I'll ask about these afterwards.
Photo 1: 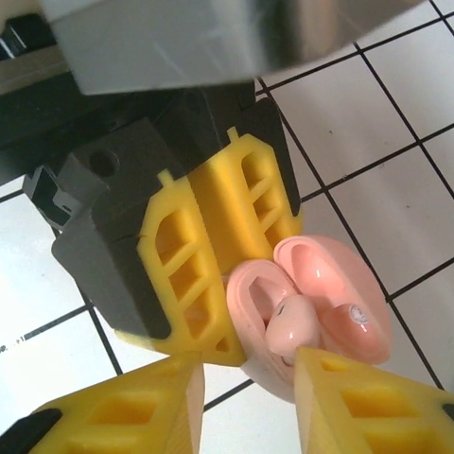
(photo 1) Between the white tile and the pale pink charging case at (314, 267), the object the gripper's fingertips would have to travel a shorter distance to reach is the pale pink charging case.
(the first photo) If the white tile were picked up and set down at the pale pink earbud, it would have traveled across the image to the left.
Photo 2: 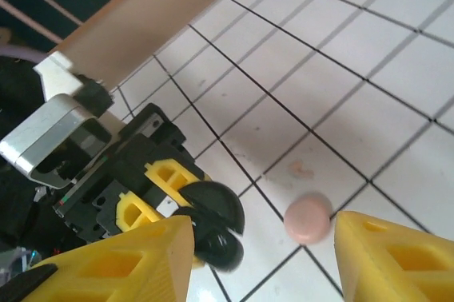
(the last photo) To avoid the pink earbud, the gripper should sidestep left.
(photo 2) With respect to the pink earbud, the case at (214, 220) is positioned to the left in the frame.
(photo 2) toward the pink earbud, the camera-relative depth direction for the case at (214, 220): farther
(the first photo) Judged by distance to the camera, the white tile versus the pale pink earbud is farther.
